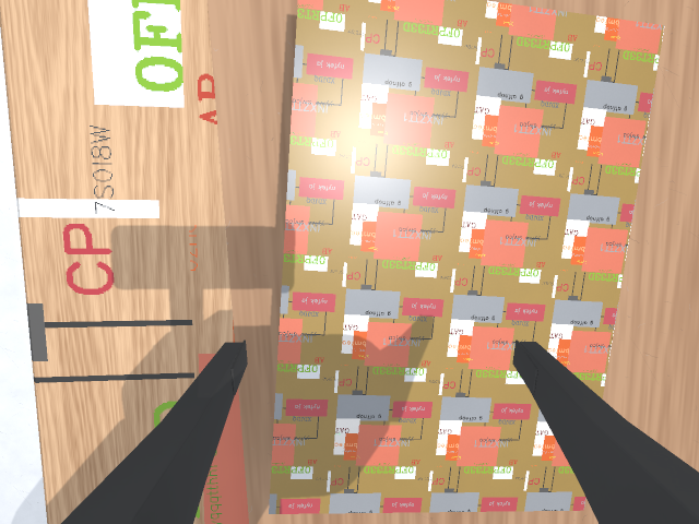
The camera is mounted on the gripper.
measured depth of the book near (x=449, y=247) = 0.212 meters
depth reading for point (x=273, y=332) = 0.245 meters
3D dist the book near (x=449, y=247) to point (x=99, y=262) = 0.176 meters
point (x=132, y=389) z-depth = 0.243 meters
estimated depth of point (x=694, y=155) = 0.258 meters
